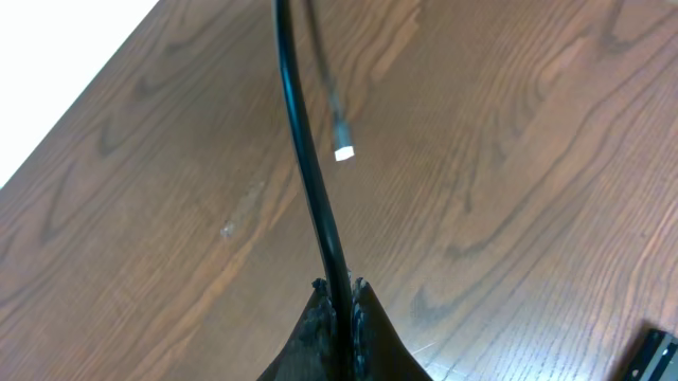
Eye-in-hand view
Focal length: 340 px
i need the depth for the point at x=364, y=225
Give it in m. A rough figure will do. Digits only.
0.40
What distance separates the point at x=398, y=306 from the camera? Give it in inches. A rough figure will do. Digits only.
15
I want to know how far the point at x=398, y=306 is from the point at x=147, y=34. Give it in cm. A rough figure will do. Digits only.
51
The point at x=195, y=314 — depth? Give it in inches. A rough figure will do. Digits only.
16
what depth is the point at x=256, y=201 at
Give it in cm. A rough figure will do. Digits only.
43
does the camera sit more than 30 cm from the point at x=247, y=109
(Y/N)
Y
